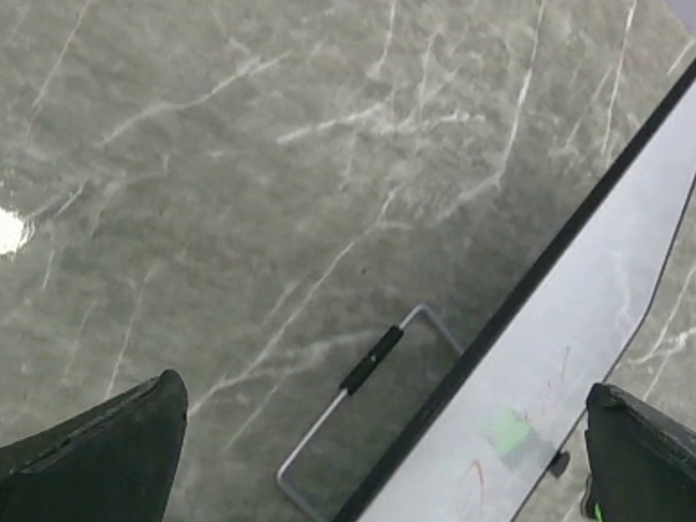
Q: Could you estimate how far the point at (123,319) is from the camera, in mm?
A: Somewhere near 385 millimeters.
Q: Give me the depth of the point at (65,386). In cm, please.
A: Estimated at 36.9 centimeters.
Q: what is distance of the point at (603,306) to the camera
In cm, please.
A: Close to 37.9 centimeters.
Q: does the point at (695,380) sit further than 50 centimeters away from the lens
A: yes
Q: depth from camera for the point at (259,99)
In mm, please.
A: Estimated at 433 millimeters.
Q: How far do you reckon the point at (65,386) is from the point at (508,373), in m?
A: I get 0.229 meters.
